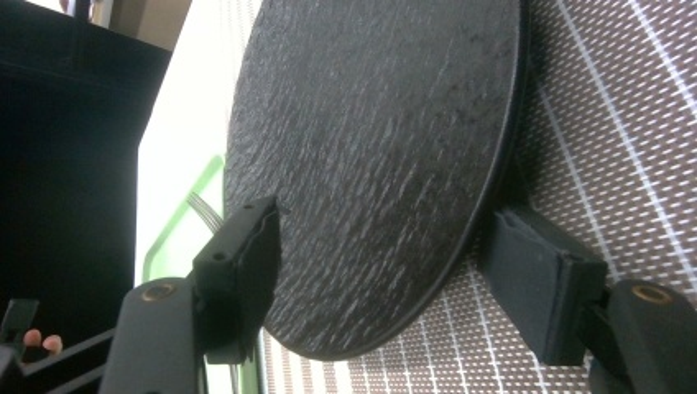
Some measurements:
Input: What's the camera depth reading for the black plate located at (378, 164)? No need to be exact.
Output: 14 centimeters
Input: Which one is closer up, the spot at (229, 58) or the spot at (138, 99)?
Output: the spot at (229, 58)
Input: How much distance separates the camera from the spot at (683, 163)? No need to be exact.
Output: 8 centimeters
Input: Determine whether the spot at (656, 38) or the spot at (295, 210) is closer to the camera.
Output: the spot at (656, 38)
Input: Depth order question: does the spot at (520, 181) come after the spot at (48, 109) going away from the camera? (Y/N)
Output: N
